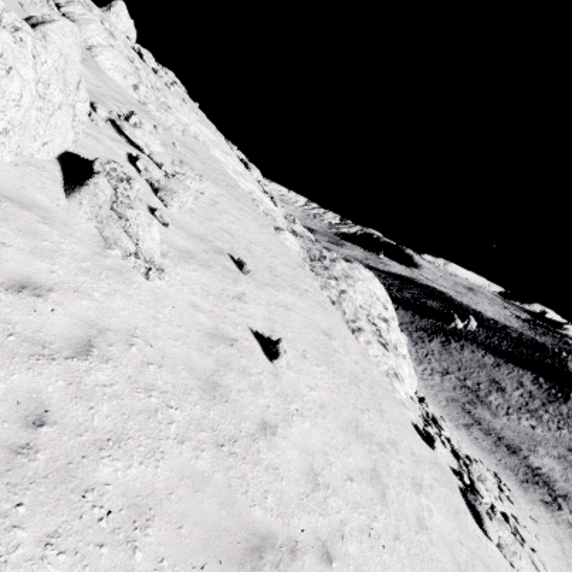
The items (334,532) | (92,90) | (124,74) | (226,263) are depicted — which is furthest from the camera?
(124,74)

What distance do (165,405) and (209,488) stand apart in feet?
4.10

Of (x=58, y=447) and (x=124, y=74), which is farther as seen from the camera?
(x=124, y=74)

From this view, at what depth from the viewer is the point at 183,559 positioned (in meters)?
4.44

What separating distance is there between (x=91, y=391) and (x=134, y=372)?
0.85 m

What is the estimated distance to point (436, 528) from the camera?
9789 millimetres

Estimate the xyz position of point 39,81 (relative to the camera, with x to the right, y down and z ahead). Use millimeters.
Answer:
(-4525, -3723, 8075)

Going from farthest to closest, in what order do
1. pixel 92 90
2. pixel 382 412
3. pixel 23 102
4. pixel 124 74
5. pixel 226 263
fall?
pixel 124 74 > pixel 92 90 > pixel 382 412 > pixel 226 263 > pixel 23 102

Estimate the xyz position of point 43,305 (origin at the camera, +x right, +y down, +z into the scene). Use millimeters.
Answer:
(-3191, 262, 5748)

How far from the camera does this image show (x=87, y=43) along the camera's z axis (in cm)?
1861

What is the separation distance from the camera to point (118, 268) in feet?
25.6

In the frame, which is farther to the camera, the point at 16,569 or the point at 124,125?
the point at 124,125

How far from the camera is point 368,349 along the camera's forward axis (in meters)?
17.7

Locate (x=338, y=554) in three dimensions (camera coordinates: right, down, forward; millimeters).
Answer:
(720, 3795, 6411)

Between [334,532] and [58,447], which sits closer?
[58,447]

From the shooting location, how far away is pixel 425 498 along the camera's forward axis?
10.6m

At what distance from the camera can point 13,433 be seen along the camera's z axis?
13.5 ft

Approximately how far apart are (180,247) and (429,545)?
318 inches

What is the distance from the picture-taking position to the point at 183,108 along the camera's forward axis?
25764mm

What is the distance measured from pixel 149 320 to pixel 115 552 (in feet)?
12.9

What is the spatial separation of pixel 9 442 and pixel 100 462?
92 cm

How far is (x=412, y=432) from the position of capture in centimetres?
1450

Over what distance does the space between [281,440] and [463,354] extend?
236ft
